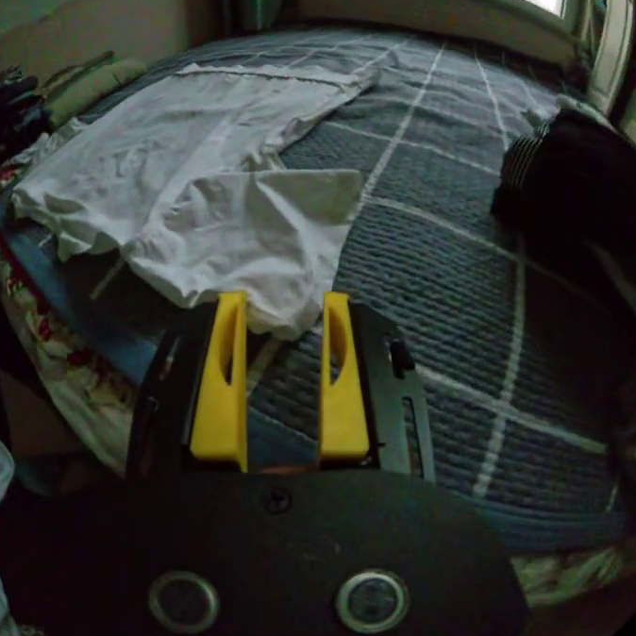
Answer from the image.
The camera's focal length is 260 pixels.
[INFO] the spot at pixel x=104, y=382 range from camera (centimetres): 23.5
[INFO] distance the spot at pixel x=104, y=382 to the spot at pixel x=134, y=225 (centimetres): 23.3
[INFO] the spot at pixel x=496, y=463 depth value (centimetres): 20.2
